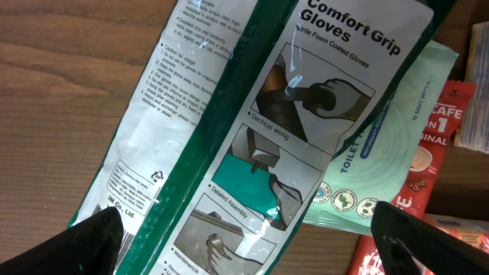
Say how the jaws should travel, in their own frame, to arrive at the packet located at (299, 68). Give it in centimeters. -> 2.9 centimeters right, then 5.0 centimeters up, then 5.9 centimeters forward
